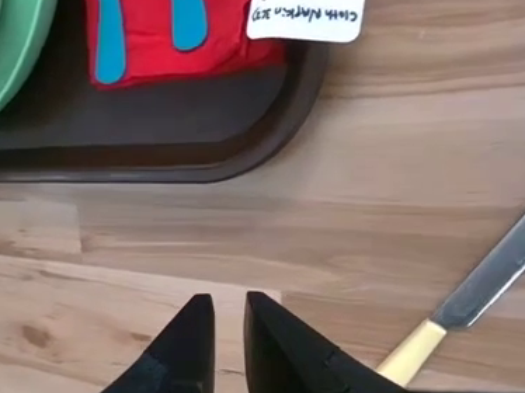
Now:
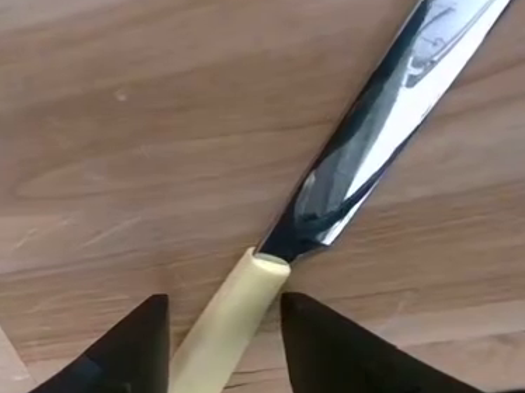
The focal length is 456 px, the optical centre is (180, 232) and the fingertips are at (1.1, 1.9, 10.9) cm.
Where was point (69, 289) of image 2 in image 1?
[324, 310]
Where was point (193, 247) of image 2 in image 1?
[385, 308]
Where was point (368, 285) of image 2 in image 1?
[471, 356]
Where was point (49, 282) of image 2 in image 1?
[316, 304]
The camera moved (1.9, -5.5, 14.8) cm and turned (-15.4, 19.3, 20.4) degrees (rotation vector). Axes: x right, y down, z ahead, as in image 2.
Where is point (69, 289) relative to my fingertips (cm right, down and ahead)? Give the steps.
In image 1: (324, 310)
Lens distortion: small
Without the rotation = (324, 310) rotated by (15.4, -19.3, -20.4) degrees = (164, 161)
Shift in y = 161 - 289 = -128 px
Pixels from centre = 161 - 232 = -71 px
Depth = (focal length * move down - pixels from centre * move ahead) / shift = (456 * (-5.5) - (-71) * 14.8) / (-128) = (-2508 - (-1050.8)) / (-128) = -1457.2 / (-128) = 11.4 cm
Right of the camera = (x - centre x) * depth / focal length = (69 - 180) * 11.4 / 456 = -2.8 cm
Down from the camera = (y - centre y) * depth / focal length = (289 - 232) * 11.4 / 456 = 1.4 cm
Offset = (right, down, depth) - fingertips = (-2.8, 1.4, 11.4) - (1.1, 1.9, 10.9) = (-3.9, -0.5, 0.5) cm
Between the fingers? maybe
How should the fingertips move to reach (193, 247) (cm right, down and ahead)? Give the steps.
In image 1: (385, 308)
Lens distortion: small
Without the rotation = (385, 308) rotated by (15.4, -19.3, -20.4) degrees = (214, 140)
Shift in y = 140 - 247 = -107 px
Pixels from centre = 140 - 232 = -92 px
Depth = (focal length * move down - pixels from centre * move ahead) / shift = (456 * (-5.5) - (-92) * 14.8) / (-107) = (-2508 - (-1361.6)) / (-107) = -1146.4 / (-107) = 10.7 cm
Right of the camera = (x - centre x) * depth / focal length = (193 - 180) * 10.7 / 456 = 0.3 cm
Down from the camera = (y - centre y) * depth / focal length = (247 - 232) * 10.7 / 456 = 0.4 cm
Offset = (right, down, depth) - fingertips = (0.3, 0.4, 10.7) - (1.1, 1.9, 10.9) = (-0.8, -1.5, -0.2) cm
Between the fingers? maybe
